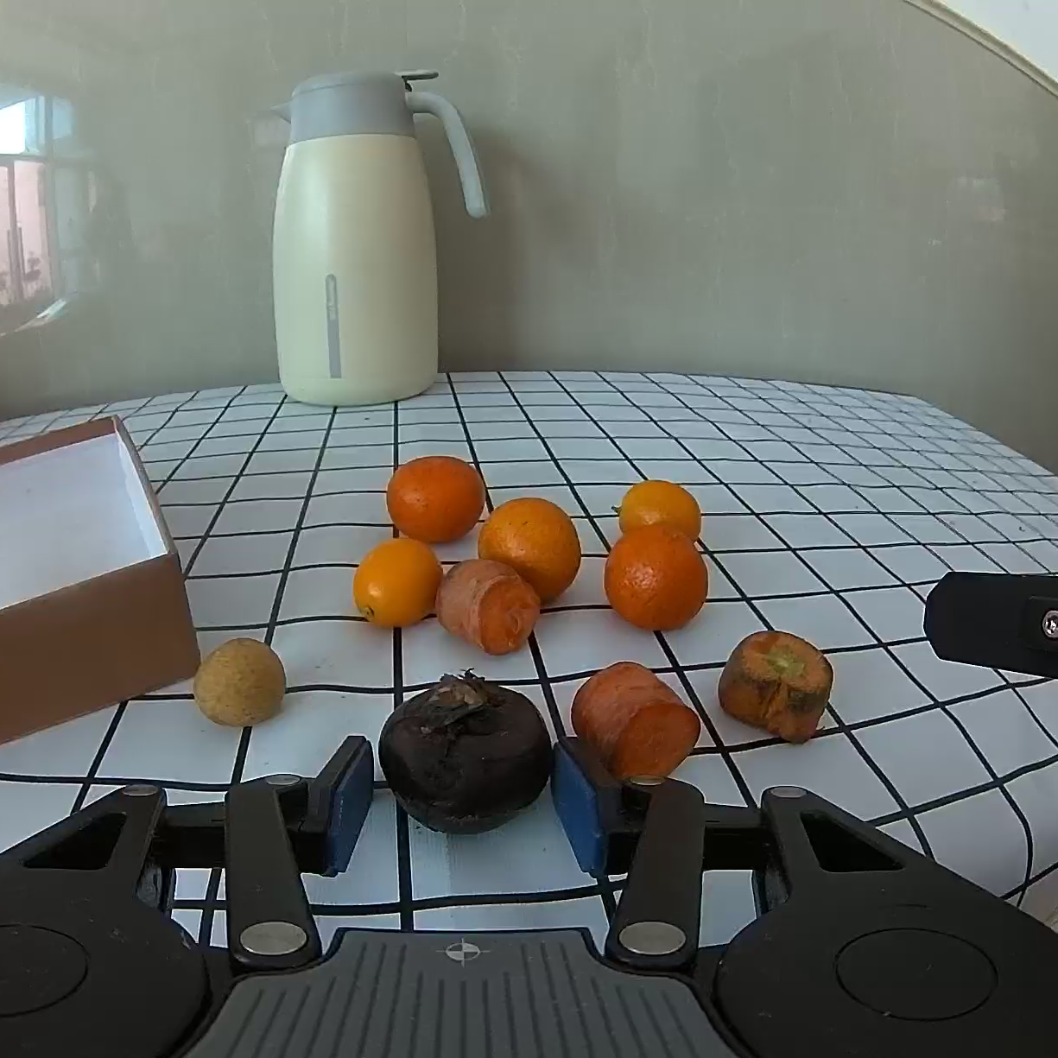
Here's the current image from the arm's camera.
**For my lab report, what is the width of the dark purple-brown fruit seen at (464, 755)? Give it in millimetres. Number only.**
41

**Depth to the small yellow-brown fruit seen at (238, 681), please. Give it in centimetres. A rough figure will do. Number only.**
17

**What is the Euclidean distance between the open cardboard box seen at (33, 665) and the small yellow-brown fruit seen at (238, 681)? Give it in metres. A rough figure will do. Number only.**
0.07

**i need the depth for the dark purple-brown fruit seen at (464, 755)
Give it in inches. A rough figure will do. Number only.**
6

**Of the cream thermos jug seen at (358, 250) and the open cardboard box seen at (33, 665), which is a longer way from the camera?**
cream thermos jug

